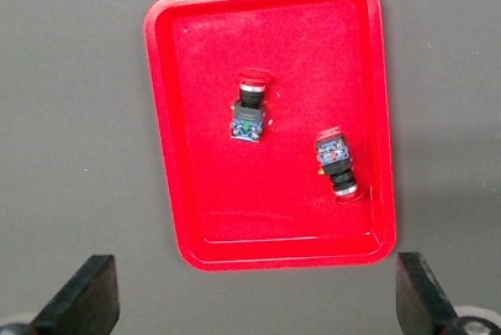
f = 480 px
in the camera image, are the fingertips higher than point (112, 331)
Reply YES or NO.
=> YES
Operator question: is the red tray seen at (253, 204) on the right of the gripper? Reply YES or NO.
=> NO
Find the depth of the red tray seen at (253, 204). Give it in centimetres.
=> Around 59.5 cm
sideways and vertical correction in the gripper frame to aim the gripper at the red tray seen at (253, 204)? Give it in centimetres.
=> 3.4 cm left; 10.0 cm down
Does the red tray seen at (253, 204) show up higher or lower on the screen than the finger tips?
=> Higher
